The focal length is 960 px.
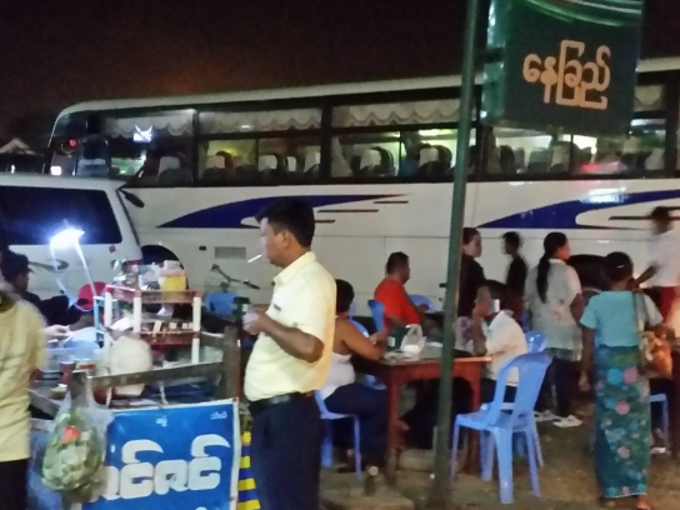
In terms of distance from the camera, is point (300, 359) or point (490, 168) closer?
point (300, 359)

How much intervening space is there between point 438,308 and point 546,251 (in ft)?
7.03

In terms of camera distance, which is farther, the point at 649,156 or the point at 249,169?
the point at 249,169

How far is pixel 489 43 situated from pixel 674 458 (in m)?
3.77

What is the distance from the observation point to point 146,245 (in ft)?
42.2

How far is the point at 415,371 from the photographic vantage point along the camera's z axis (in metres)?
6.55

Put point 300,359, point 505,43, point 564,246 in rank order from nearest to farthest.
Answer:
point 300,359 → point 505,43 → point 564,246

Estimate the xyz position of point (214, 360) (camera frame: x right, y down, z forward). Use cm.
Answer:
(-57, 48, 436)

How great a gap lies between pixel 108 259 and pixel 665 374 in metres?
5.68

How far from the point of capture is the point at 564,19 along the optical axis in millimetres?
6064

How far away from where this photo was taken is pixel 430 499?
6081mm

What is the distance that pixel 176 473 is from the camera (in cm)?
396

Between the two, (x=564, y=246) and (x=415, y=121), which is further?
(x=415, y=121)

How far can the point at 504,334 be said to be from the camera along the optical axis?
6.98 m

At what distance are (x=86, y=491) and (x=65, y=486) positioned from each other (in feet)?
0.38

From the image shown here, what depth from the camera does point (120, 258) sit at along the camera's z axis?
32.1ft

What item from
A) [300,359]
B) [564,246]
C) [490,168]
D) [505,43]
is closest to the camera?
[300,359]

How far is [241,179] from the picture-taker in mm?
12209

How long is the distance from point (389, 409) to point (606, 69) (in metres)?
2.68

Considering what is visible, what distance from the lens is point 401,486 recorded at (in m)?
6.63

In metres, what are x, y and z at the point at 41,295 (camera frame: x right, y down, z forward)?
(-2.93, 0.40, 9.40)

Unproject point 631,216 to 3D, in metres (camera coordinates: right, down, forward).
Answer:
(2.97, -0.39, 9.80)

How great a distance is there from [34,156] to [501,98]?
1259 centimetres
